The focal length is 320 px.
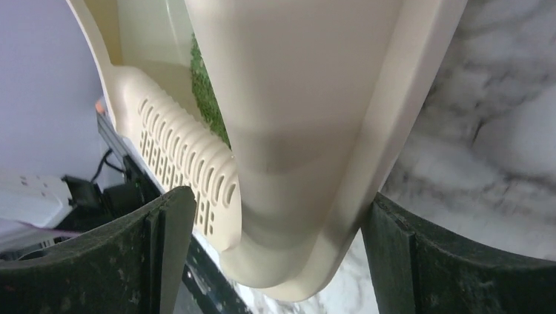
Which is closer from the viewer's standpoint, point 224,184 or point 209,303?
point 224,184

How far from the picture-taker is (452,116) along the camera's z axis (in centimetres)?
16.7

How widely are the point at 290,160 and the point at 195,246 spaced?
423 millimetres

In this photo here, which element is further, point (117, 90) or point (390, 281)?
point (117, 90)

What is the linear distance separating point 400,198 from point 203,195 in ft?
0.400

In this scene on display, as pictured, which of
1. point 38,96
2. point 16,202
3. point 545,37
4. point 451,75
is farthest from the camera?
point 38,96

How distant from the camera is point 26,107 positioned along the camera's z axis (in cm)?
66.9

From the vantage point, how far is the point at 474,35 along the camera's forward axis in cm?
15.1

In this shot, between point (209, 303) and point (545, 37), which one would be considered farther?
point (209, 303)

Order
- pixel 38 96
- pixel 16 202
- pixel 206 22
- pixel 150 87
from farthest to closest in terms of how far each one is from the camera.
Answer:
1. pixel 38 96
2. pixel 16 202
3. pixel 150 87
4. pixel 206 22

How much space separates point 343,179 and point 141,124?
18.0 centimetres

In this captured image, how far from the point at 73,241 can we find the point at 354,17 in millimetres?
95

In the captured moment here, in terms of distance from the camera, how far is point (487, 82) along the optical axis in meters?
0.151

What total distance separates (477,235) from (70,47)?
2.535 feet

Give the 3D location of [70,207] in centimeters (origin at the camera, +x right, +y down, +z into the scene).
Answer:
(-31.3, 7.7, 49.2)

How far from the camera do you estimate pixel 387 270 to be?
10.5 centimetres

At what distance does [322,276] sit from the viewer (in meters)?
0.150

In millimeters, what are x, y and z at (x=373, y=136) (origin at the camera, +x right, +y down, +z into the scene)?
(31, -7, 104)

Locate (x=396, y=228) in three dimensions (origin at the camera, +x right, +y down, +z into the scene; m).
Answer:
(0.036, 0.021, 0.095)

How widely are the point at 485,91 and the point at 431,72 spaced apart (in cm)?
8.4

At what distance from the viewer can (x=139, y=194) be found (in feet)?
1.938

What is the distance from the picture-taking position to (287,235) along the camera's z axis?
137 mm

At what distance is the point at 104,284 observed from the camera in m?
0.079
